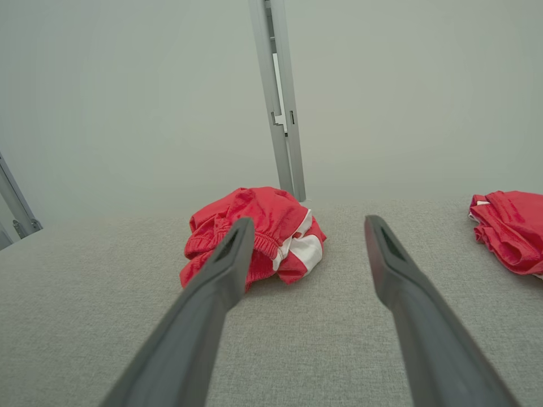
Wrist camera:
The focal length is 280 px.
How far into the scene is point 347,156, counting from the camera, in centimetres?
~75.5 cm
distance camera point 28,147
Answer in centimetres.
~101.3 cm
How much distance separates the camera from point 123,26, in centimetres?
~76.2 cm
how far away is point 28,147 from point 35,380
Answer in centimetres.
~103.1 cm
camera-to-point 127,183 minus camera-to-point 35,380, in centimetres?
~71.5 cm
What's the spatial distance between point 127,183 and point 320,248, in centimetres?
~86.5 cm
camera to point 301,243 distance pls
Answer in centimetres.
~29.7 cm
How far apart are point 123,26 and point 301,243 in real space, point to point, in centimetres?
~81.4 cm
